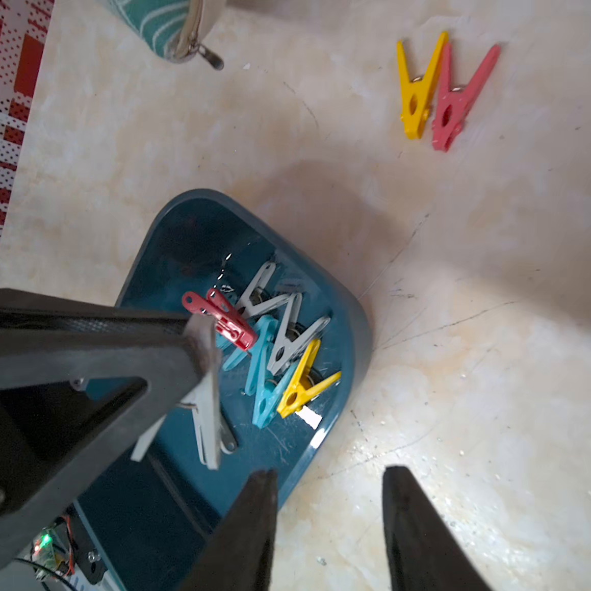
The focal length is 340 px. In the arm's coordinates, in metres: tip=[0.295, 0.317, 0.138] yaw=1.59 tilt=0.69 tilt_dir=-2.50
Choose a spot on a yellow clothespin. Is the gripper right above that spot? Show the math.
Yellow clothespin: pixel (415, 90)
Spot straight below the gripper: (425, 409)
Offset right in the image ≈ 0.001 m
Offset up in the image ≈ 0.175 m
Image right, in the arm's axes = (cos(yaw), sin(yaw)) = (cos(1.59), sin(1.59)) = (-0.019, 1.000)
Image up, in the arm's axes = (-sin(yaw), cos(yaw)) = (-1.000, -0.019)
Move = offset right × image right + offset up × image up = 0.001 × (-0.019, 1.000) + 0.175 × (-1.000, -0.019) = (-0.175, -0.002) m
Goal = tip + move = (0.295, 0.317) + (-0.175, -0.002) = (0.120, 0.315) m
Length of the move = √((-0.175)² + (-0.002)²) = 0.175 m
Lined up (within 0.02 m)? 0.175 ≥ 0.02, so no
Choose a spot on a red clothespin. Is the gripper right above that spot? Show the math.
Red clothespin: pixel (456, 100)
Spot straight below the gripper: (425, 409)
Offset right in the image ≈ 0.024 m
Offset up in the image ≈ 0.164 m
Image right, in the arm's axes = (cos(yaw), sin(yaw)) = (cos(1.59), sin(1.59)) = (-0.019, 1.000)
Image up, in the arm's axes = (-sin(yaw), cos(yaw)) = (-1.000, -0.019)
Move = offset right × image right + offset up × image up = 0.024 × (-0.019, 1.000) + 0.164 × (-1.000, -0.019) = (-0.164, 0.021) m
Goal = tip + move = (0.295, 0.317) + (-0.164, 0.021) = (0.131, 0.338) m
Length of the move = √((-0.164)² + 0.021²) = 0.165 m
Lined up (within 0.02 m)? 0.165 ≥ 0.02, so no
